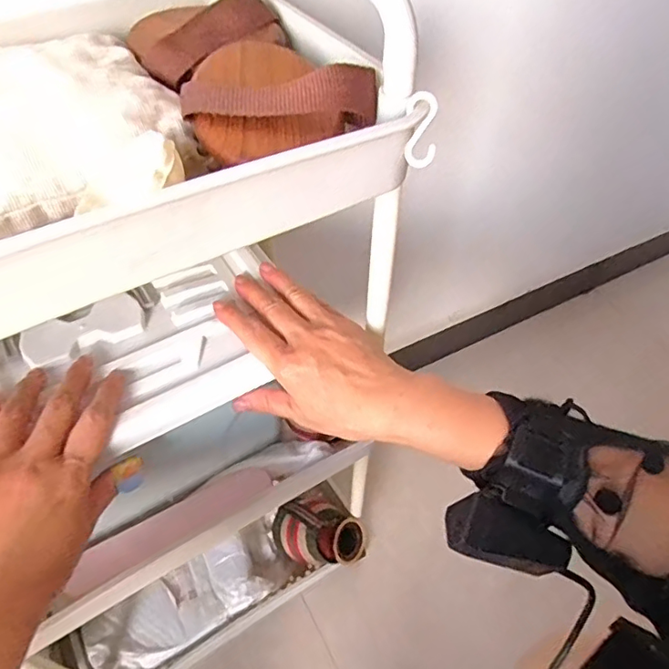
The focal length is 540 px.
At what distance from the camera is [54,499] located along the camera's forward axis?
292 mm

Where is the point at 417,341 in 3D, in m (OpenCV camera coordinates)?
(0.143, 0.012, 0.923)

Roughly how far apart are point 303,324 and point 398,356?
23.04 inches

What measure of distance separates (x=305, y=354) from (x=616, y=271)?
0.730 meters

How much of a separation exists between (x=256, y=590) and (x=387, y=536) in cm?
20.0

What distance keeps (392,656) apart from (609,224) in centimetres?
67.5

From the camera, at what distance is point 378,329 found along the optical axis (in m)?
0.388

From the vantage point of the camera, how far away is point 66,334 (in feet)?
1.230

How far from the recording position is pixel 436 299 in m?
0.886

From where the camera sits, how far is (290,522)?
2.202 ft

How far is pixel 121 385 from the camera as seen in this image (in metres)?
0.352

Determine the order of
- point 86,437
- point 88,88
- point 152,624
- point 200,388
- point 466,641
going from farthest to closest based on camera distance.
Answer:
1. point 466,641
2. point 152,624
3. point 200,388
4. point 86,437
5. point 88,88

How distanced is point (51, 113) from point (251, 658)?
65.2cm

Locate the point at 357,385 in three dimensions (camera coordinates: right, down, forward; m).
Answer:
(0.015, 0.032, 0.343)

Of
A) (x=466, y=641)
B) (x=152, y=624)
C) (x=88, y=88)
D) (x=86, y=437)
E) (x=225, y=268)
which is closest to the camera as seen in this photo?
(x=88, y=88)

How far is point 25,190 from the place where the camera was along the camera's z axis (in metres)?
0.241

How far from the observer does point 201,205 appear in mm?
239

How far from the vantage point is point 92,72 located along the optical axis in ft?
0.920

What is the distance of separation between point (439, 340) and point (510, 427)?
23.88 inches

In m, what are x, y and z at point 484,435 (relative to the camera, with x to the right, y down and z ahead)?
(0.091, 0.061, 0.324)

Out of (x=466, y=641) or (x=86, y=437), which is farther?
(x=466, y=641)

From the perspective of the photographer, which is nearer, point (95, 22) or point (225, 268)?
point (95, 22)

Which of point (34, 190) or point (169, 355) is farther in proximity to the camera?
point (169, 355)
